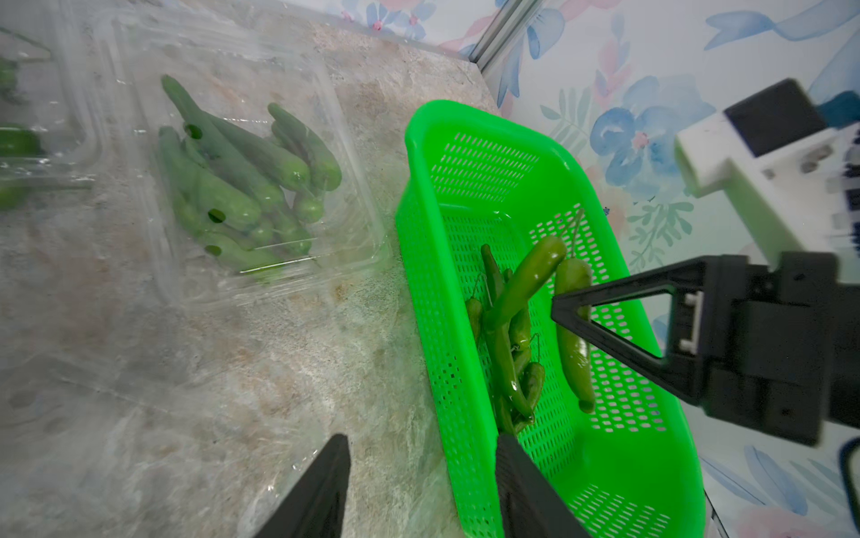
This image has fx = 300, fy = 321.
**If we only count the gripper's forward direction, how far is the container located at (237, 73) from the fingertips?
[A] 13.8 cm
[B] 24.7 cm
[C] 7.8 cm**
B

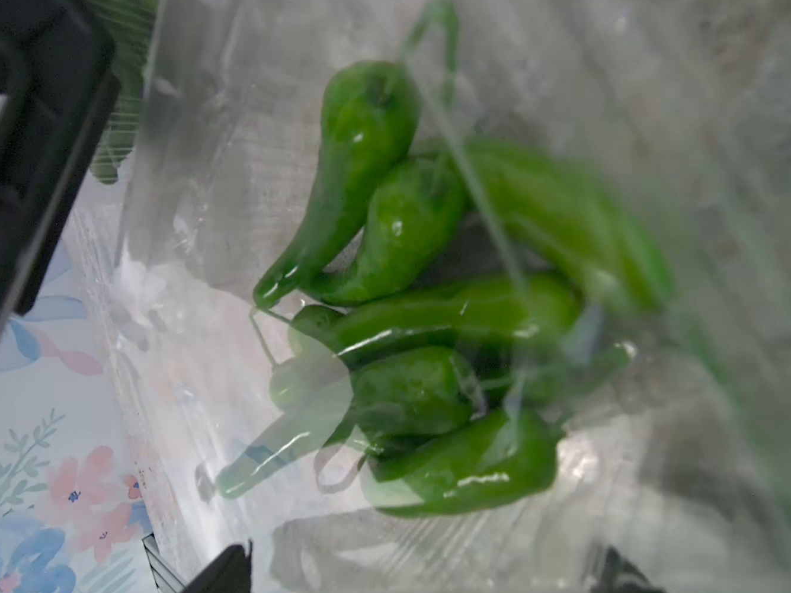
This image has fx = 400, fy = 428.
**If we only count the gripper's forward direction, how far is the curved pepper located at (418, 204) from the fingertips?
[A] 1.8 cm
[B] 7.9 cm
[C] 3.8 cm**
C

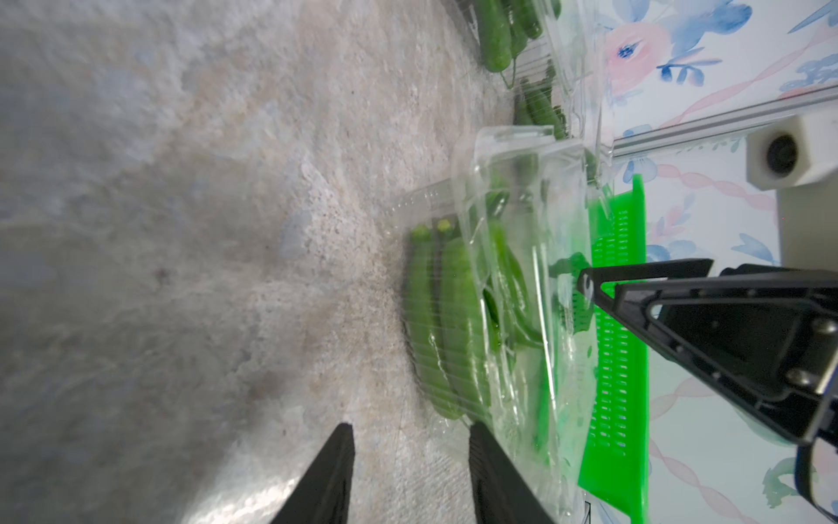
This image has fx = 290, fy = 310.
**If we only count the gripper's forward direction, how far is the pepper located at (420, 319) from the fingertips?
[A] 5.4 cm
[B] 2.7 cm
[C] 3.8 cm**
A

